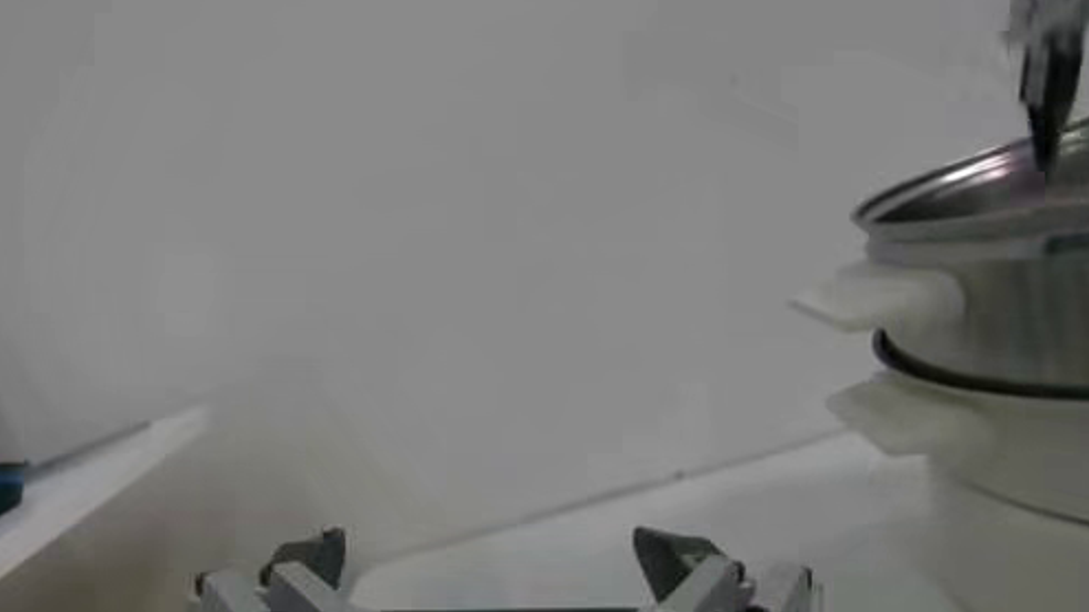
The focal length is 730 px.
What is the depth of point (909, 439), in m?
0.31
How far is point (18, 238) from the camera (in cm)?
69.4
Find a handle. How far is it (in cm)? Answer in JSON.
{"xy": [878, 296], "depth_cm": 30.9}
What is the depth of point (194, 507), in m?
0.73
